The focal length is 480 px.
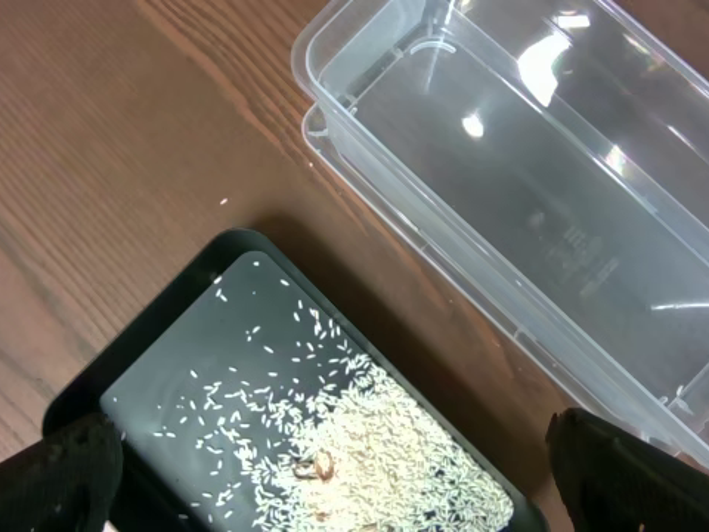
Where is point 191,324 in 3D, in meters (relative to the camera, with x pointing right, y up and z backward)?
(-0.111, -0.040, -0.321)

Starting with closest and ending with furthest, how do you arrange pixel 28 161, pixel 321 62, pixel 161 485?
pixel 321 62, pixel 161 485, pixel 28 161

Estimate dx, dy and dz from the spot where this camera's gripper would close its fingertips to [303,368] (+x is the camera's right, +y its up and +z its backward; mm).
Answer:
(-28, -35, -224)

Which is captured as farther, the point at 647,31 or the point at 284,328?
the point at 647,31

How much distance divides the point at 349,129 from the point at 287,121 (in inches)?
4.51

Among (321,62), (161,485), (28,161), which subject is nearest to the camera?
(321,62)

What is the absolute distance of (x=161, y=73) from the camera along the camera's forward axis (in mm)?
340

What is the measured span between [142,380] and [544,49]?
0.36 m

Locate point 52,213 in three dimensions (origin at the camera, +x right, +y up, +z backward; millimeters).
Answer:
(-217, 38, -331)

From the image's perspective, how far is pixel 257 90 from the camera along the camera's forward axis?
1.114ft

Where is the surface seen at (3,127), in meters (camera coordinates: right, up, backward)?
(-0.258, 0.102, -0.336)

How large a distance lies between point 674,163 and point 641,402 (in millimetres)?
166

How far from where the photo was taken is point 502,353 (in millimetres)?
325

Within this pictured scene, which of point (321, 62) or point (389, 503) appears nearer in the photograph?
point (321, 62)

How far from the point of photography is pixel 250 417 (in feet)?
1.04

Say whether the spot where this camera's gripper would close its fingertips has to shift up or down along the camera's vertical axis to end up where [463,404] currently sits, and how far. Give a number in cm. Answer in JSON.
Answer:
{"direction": "down", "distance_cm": 5.8}

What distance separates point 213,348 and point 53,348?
0.12 m

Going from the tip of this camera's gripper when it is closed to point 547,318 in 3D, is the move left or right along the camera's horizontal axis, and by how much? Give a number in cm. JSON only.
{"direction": "right", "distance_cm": 11.6}

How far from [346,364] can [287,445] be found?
66 millimetres

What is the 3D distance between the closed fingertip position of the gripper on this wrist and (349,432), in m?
0.23

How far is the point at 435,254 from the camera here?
0.33 meters

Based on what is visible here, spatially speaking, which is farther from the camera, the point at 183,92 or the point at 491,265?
the point at 183,92

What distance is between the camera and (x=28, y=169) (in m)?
0.33

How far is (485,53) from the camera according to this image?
0.34 metres

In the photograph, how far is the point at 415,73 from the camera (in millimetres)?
340

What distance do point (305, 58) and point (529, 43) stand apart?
19.2cm

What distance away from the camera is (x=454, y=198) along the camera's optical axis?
33.3 cm
